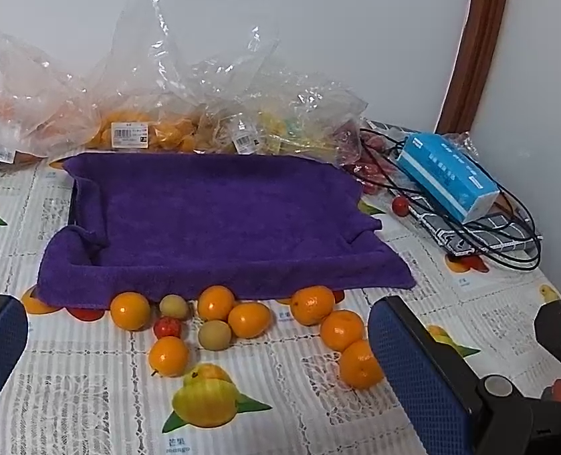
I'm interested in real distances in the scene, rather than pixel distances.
Checking: how far is point (x=522, y=162) from point (x=56, y=340)?
78.3 cm.
Could you estimate how far point (x=56, y=340) is from the camera?
30.6 cm.
Figure out whether point (x=522, y=162) or point (x=49, y=352) is nearer the camera.
Point (x=49, y=352).
